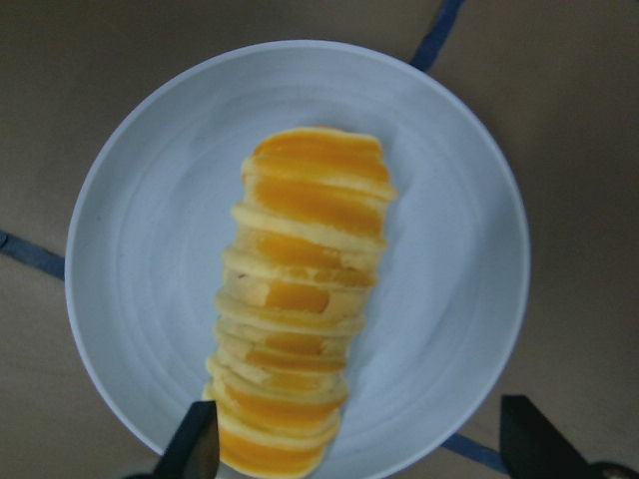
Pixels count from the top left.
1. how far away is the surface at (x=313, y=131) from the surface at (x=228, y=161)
My estimate is 0.050 meters.
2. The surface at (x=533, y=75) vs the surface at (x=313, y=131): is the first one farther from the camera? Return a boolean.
True
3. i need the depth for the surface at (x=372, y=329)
Estimated at 0.228 meters.
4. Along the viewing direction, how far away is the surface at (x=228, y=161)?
The surface at (x=228, y=161) sits about 0.210 meters away.
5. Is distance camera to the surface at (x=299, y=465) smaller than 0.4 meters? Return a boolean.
True
